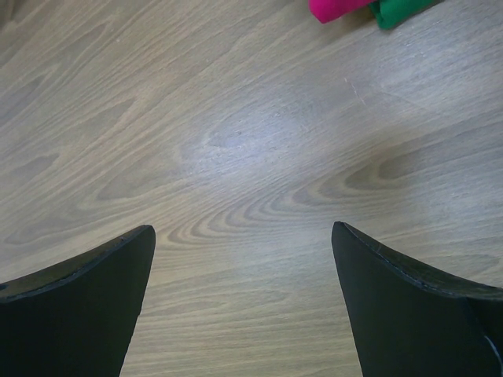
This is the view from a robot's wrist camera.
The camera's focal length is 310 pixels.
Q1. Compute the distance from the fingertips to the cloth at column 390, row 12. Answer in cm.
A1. Roughly 14.6 cm

